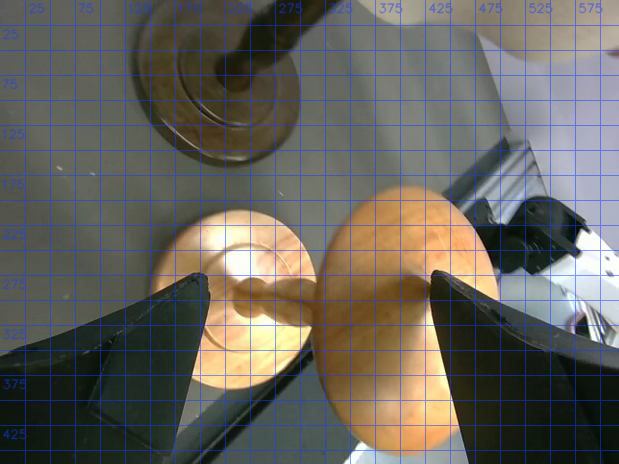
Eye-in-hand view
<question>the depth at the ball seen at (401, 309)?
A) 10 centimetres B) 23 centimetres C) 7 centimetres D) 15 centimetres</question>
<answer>D</answer>
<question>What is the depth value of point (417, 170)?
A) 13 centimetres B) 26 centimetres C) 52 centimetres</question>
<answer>C</answer>
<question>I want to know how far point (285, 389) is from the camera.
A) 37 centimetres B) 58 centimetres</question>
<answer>A</answer>
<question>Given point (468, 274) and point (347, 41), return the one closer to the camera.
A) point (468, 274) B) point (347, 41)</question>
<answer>A</answer>
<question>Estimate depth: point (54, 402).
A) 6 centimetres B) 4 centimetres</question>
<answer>A</answer>
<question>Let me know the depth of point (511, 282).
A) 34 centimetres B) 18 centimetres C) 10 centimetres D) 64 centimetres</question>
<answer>D</answer>
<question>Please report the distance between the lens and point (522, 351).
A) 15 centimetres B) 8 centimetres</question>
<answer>B</answer>
